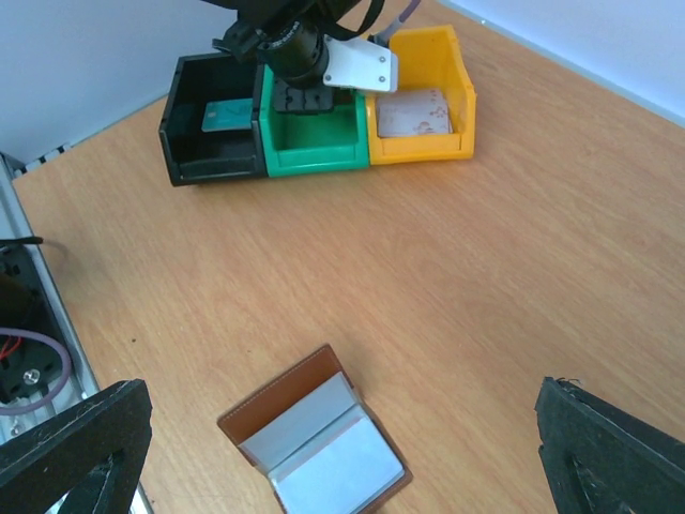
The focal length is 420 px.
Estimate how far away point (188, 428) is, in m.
0.387
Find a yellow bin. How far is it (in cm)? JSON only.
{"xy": [431, 63], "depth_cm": 55.2}
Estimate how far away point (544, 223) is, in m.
0.457
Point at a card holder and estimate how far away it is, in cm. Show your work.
Position in the image: (279, 423)
Endpoints: (271, 480), (372, 412)
Size in pixels = sqrt((372 - 271)^2 + (480 - 412)^2) = 122 px
Actual size: about 10.0 cm
Depth = focal length * actual size / size in pixels = 420 * 10.0 / 122 = 34.4 cm
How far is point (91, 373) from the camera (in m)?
0.426
